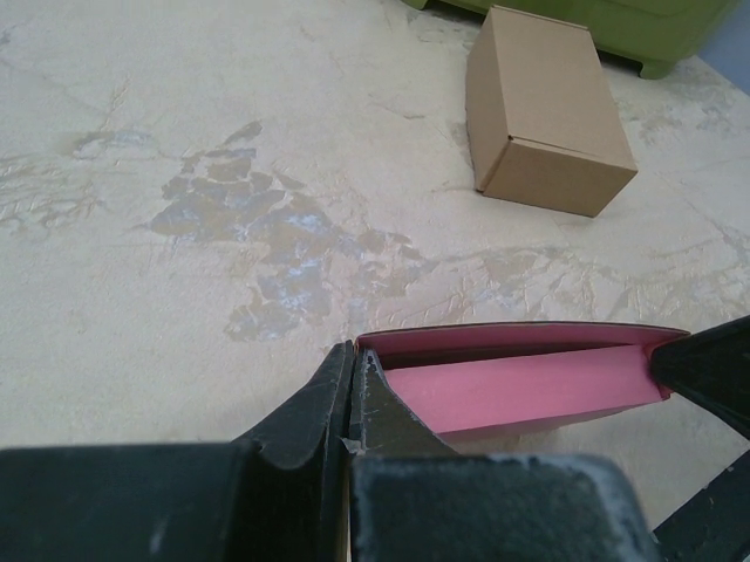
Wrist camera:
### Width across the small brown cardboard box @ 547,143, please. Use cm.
Approx. 12.4 centimeters.

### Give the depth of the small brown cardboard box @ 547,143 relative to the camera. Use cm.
Approx. 29.6 centimeters.

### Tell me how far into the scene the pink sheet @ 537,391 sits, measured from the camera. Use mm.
Approx. 165 millimeters.

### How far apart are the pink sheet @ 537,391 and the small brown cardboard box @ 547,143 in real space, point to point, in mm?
Approx. 192 millimeters.

